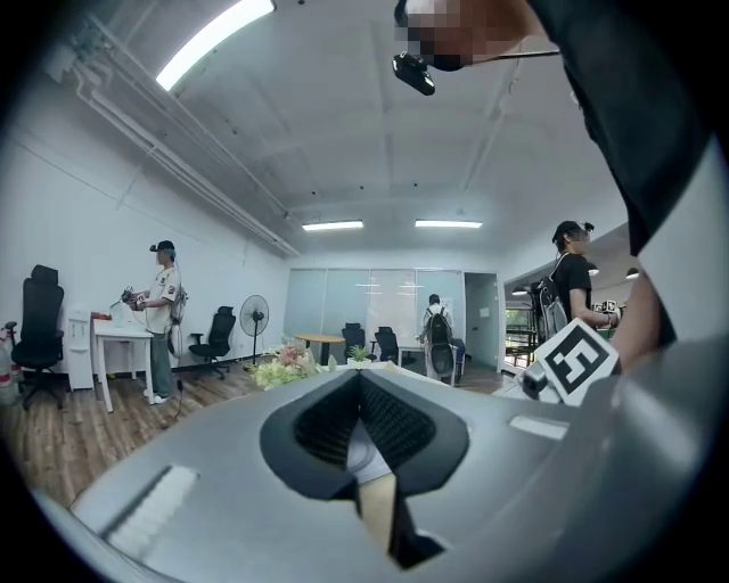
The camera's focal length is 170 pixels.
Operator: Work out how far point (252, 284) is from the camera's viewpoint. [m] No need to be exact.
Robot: About 3.56 m
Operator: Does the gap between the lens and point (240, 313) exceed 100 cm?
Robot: Yes
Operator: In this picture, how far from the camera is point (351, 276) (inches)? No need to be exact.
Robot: About 176 in
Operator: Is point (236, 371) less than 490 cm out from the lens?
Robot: Yes
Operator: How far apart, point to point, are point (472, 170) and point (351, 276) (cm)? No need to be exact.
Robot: About 362 cm
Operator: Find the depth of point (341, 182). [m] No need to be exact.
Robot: About 3.29 m
